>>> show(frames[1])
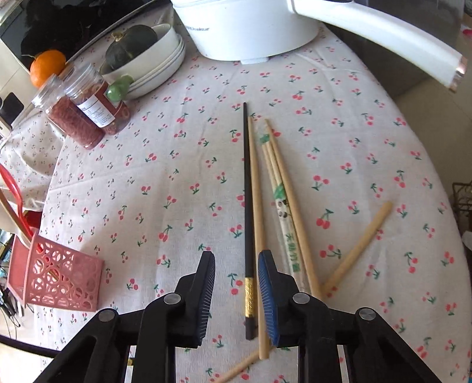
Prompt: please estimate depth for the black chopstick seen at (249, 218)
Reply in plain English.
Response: Measured from the camera, the black chopstick seen at (249, 218) is 7.5 inches away.

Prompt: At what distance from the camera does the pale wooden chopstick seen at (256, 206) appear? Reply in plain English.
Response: The depth at the pale wooden chopstick seen at (256, 206) is 7.5 inches.

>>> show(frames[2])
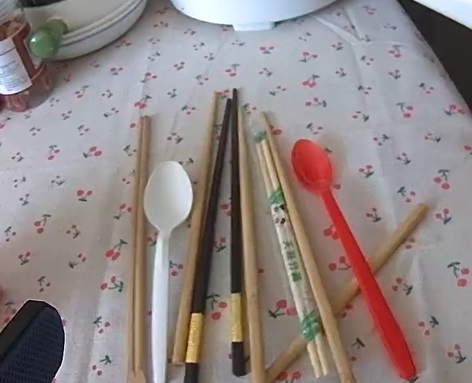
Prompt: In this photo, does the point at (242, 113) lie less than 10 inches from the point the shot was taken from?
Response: No.

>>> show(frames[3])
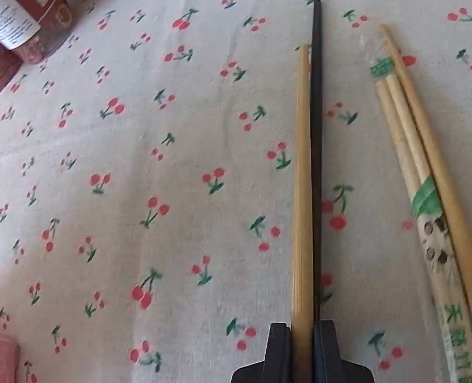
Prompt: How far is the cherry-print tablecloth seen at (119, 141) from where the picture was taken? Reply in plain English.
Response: In camera coordinates, the cherry-print tablecloth seen at (119, 141) has a depth of 7.7 inches.

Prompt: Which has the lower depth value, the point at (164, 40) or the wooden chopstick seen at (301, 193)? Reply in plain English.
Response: From the camera's viewpoint, the closer of the point at (164, 40) and the wooden chopstick seen at (301, 193) is the wooden chopstick seen at (301, 193).

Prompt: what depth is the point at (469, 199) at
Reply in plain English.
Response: The depth at the point at (469, 199) is 4.8 inches.

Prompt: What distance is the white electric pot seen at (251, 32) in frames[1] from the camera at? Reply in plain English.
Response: The picture puts the white electric pot seen at (251, 32) in frames[1] at a depth of 8.9 inches.

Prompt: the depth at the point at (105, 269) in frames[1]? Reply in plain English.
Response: The distance from the camera to the point at (105, 269) in frames[1] is 8.4 inches.

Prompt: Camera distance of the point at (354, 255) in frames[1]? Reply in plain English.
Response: The picture puts the point at (354, 255) in frames[1] at a depth of 5.9 inches.

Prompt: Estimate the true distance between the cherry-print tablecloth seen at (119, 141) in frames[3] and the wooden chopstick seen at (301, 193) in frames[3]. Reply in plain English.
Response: The distance separating the cherry-print tablecloth seen at (119, 141) in frames[3] and the wooden chopstick seen at (301, 193) in frames[3] is roughly 4.2 inches.

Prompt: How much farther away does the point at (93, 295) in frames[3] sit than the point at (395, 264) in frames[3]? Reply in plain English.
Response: The range offset of the point at (93, 295) in frames[3] beyond the point at (395, 264) in frames[3] is 1.7 inches.

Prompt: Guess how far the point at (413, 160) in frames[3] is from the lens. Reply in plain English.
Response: The depth at the point at (413, 160) in frames[3] is 5.2 inches.

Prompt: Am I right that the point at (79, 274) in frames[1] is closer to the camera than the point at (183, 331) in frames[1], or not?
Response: No.

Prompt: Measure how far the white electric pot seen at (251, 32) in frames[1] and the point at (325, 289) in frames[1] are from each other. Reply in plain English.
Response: Between the white electric pot seen at (251, 32) in frames[1] and the point at (325, 289) in frames[1], the distance is 12.0 inches.

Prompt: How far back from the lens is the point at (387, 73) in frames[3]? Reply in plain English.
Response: The camera is separated from the point at (387, 73) in frames[3] by 6.0 inches.

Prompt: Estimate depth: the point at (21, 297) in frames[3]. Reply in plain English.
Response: Seen from the camera, the point at (21, 297) in frames[3] lies at a depth of 7.4 inches.

